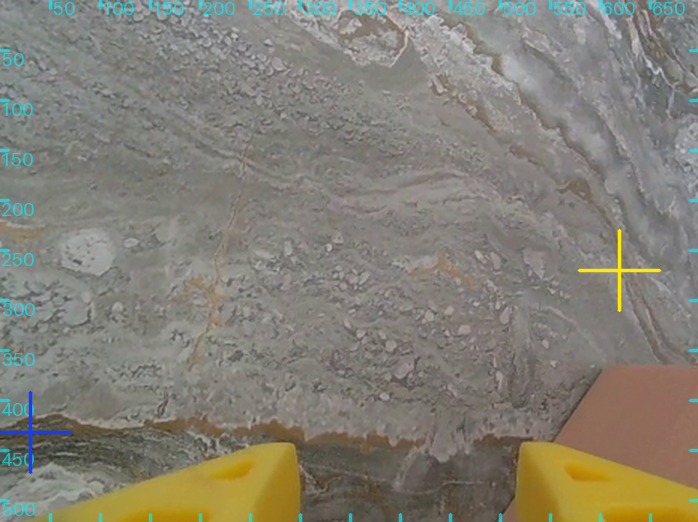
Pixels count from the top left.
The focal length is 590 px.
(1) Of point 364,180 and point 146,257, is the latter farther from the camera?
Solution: No.
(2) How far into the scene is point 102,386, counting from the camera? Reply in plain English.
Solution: I'd say 0.130 m.
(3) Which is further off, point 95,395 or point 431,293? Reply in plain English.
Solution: It would be point 431,293.
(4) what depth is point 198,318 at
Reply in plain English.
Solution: 0.139 m or so.
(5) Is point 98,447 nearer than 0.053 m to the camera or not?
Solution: No.
